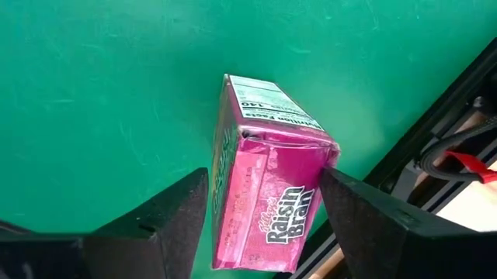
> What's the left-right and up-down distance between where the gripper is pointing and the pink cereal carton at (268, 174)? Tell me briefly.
Move the gripper 0.1 inches to the left and 0.3 inches up.
